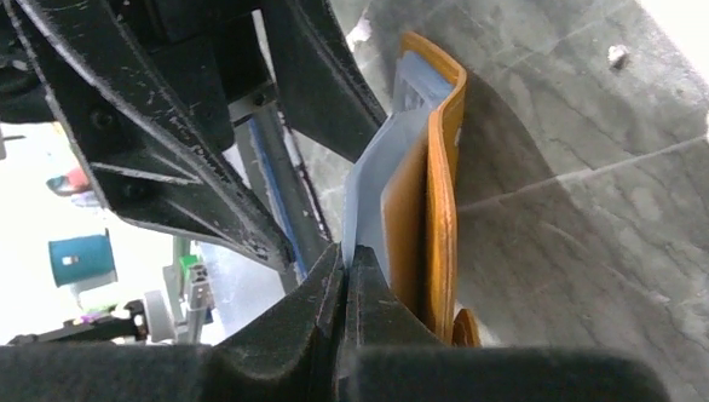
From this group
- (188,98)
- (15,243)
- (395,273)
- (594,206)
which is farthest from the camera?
(15,243)

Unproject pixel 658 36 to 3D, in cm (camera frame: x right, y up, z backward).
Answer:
(7.6, 4.1, -12.7)

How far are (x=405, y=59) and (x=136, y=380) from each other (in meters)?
0.206

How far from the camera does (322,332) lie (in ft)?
0.280

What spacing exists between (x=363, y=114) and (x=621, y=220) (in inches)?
3.56

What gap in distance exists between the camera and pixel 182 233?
18.7cm

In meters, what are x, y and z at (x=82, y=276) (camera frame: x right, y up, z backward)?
(-1.353, -0.375, -2.656)

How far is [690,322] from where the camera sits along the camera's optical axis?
0.133 metres

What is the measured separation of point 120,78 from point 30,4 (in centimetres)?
2.9

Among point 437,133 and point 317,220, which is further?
point 317,220

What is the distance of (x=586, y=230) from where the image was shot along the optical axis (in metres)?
0.158

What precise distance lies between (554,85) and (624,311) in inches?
2.77

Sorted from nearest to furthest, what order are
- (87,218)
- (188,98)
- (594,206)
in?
(594,206)
(188,98)
(87,218)

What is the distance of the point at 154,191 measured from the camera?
196mm

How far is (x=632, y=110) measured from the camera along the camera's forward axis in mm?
137

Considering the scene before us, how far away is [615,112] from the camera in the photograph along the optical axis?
0.466ft

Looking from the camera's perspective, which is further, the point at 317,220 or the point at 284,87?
the point at 317,220

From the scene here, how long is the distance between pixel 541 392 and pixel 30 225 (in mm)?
3282

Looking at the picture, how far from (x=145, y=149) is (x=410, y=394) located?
6.72 inches

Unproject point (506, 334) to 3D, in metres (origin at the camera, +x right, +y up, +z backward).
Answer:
(0.058, -0.051, -0.201)

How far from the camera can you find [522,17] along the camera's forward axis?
166 millimetres

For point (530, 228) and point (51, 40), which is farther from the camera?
point (530, 228)

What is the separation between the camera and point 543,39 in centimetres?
16.0
